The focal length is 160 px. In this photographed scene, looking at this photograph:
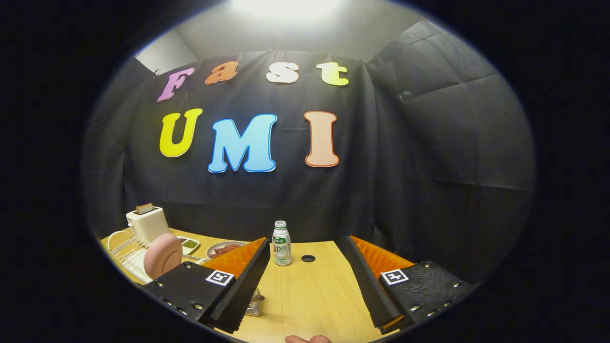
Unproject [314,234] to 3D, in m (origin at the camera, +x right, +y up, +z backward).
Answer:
(0.023, -0.309, -0.696)

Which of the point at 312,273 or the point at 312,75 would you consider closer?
the point at 312,273

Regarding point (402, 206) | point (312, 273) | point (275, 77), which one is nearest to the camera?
point (312, 273)

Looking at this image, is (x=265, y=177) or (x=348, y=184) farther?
(x=348, y=184)

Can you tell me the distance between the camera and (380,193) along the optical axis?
0.724m

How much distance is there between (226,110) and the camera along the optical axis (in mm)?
625

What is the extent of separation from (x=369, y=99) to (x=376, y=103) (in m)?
0.046

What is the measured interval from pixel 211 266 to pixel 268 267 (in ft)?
1.549

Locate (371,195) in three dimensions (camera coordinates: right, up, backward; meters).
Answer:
(0.315, -0.103, -0.759)

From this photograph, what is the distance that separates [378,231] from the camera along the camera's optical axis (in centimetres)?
73.0

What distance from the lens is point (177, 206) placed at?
588 millimetres

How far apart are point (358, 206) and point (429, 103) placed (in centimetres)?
64.9

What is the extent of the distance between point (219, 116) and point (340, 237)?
0.928 m

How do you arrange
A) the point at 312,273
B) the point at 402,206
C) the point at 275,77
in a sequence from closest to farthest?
the point at 312,273 → the point at 402,206 → the point at 275,77

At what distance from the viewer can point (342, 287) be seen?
0.338 m

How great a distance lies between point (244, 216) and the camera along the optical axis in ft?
2.111

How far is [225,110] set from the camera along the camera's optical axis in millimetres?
624

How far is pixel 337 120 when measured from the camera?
698mm

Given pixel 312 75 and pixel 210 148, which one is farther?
pixel 312 75

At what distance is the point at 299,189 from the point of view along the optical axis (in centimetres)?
67.5

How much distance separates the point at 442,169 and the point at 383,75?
648 mm

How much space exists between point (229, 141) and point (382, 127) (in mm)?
739

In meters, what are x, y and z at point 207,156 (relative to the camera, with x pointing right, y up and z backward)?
(-0.487, 0.118, -0.619)
